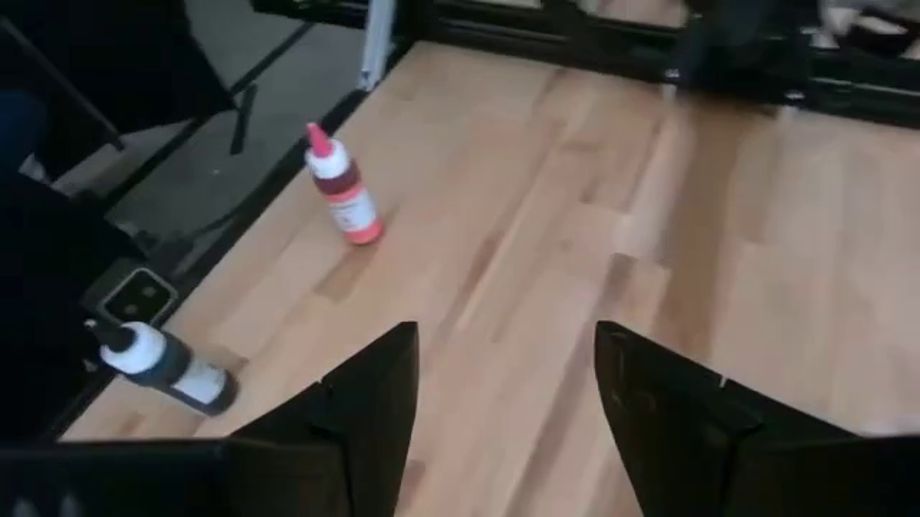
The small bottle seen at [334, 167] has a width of 3.0 cm.
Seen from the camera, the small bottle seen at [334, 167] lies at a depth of 33.7 cm.
